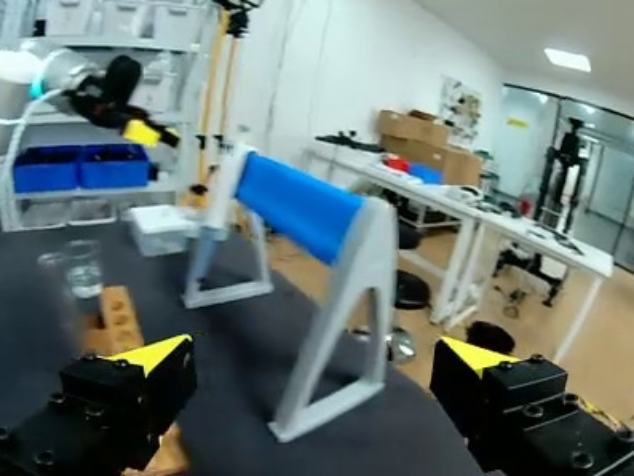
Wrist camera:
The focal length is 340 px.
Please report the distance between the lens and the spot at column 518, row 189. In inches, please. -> 198in
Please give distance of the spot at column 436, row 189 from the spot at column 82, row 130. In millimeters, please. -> 2384mm
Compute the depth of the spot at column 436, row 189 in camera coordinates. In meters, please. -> 1.96m
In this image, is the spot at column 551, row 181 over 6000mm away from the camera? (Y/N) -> N
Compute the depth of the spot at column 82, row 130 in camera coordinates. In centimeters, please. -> 181cm
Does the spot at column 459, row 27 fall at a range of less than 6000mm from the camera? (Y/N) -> Y
